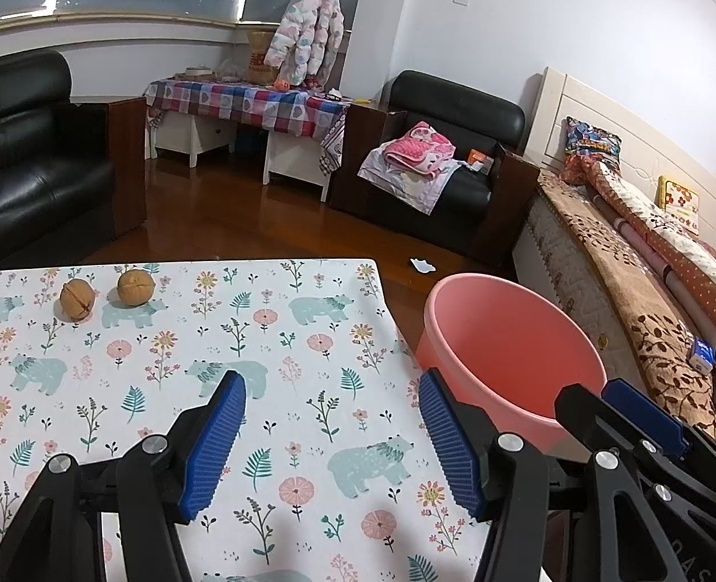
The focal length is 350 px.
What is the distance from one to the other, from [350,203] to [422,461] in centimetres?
155.1

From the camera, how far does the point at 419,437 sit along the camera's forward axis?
0.823ft

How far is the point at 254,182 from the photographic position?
6.015 feet

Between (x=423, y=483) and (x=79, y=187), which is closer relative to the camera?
(x=423, y=483)

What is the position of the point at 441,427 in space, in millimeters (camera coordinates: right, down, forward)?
(24, 38, 91)

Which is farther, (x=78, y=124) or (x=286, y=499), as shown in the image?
(x=78, y=124)

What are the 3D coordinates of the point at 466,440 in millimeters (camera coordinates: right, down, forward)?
(26, 35, 75)

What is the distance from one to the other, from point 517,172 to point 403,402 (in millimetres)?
1394

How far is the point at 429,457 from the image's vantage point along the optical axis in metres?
0.237

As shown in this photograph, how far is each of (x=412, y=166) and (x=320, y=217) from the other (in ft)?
1.654

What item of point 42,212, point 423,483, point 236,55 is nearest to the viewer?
point 423,483

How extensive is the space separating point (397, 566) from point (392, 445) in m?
0.094

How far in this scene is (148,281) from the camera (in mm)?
281

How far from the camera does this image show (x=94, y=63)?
1119mm

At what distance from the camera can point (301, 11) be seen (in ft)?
4.618

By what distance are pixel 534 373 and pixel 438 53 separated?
207.1 centimetres

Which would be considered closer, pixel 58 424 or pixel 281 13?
pixel 58 424

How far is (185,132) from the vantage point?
5.757ft

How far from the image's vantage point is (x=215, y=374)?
25.5 cm

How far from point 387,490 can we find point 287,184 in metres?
1.885

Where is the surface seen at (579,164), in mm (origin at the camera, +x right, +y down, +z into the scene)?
(1159, -646, 1464)

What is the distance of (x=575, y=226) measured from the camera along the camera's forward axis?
92.8cm

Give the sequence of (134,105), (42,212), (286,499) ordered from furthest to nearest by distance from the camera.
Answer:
(134,105)
(42,212)
(286,499)
